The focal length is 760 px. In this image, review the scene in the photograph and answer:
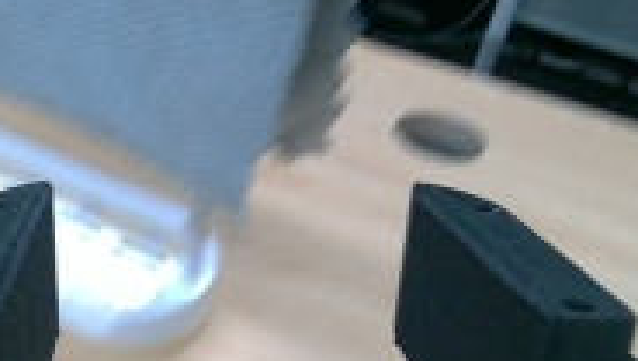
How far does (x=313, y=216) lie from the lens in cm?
36.0

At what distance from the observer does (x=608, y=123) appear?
48.4 centimetres

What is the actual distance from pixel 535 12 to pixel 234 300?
58.03 inches

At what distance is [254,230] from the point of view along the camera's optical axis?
342 millimetres

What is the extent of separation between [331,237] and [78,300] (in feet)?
0.411

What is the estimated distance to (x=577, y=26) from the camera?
64.38 inches

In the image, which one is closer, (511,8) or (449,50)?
(511,8)

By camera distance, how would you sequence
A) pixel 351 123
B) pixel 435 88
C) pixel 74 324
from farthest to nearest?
pixel 435 88
pixel 351 123
pixel 74 324

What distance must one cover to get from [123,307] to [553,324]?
20.7 cm

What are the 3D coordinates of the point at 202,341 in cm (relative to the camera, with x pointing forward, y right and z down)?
(28.1, -4.4, 6.1)

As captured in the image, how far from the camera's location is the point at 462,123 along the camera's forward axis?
456mm

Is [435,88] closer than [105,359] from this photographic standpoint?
No

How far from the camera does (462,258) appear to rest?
0.095m

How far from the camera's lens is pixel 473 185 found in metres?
0.405

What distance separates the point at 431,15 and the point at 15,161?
6.240 ft

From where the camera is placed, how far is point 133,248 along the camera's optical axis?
0.978ft

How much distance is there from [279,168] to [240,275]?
0.085 m

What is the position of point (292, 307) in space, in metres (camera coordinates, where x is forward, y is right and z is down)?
(0.307, -0.011, 0.051)

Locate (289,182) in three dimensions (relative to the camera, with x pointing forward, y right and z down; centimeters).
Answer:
(37.8, -1.6, 0.1)

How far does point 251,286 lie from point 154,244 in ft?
0.144

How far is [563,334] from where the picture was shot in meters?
0.078

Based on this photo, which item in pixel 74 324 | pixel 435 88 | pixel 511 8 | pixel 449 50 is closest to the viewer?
pixel 74 324

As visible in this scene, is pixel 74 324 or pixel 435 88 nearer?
pixel 74 324
